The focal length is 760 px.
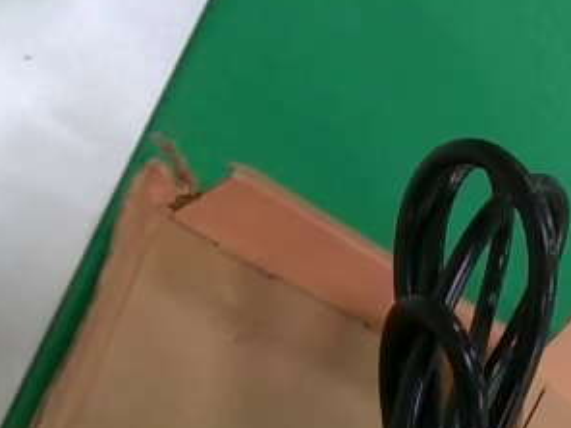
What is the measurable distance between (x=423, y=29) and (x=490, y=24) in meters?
0.071

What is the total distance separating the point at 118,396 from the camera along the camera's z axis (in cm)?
29.1

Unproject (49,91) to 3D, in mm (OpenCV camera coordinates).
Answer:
(-92, -48, 315)

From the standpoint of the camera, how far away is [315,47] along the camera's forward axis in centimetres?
40.0

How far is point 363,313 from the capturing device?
1.168ft

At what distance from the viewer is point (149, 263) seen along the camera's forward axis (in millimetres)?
311

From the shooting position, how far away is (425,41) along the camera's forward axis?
453 millimetres

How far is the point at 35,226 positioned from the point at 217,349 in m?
0.085

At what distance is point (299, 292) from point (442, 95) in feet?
0.561

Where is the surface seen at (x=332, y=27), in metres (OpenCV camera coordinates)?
(0.026, -0.100, 0.411)

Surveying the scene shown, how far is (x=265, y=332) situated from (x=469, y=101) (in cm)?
21.6

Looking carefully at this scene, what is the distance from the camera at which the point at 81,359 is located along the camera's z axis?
261 mm

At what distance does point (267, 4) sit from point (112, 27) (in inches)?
3.38

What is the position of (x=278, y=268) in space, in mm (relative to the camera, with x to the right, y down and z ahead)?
(-2, 24, 335)

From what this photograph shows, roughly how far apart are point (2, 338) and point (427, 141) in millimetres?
250

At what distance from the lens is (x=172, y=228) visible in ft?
1.051

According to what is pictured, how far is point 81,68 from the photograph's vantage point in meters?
0.326

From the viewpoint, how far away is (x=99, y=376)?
288 mm
